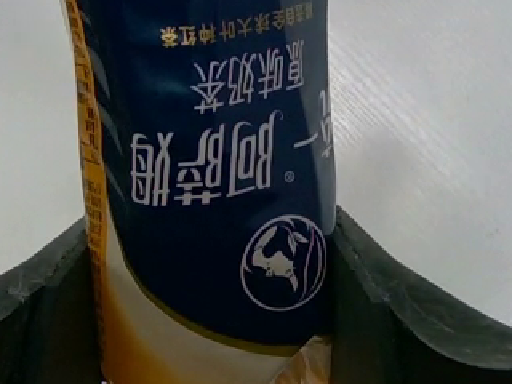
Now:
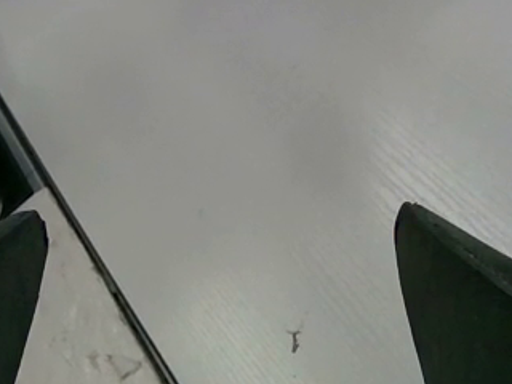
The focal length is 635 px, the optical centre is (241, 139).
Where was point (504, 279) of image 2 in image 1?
on the gripper
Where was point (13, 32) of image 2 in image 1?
out of view
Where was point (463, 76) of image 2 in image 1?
[398, 115]
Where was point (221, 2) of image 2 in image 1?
out of view
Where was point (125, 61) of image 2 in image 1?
[4, 33]
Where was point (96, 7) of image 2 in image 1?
out of view
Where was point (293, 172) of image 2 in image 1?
hidden
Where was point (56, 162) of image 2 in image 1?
out of view
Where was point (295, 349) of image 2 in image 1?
out of view
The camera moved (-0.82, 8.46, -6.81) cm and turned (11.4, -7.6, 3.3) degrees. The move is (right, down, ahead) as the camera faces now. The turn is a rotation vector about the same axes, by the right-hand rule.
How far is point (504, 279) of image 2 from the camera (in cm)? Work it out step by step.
Same point in image 1: it moves with the camera, so can't triangulate
Estimated depth ≈ 9.6 cm
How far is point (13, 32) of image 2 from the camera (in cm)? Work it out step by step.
Same point in image 1: out of view, so can't triangulate
Estimated depth ≈ 57.8 cm
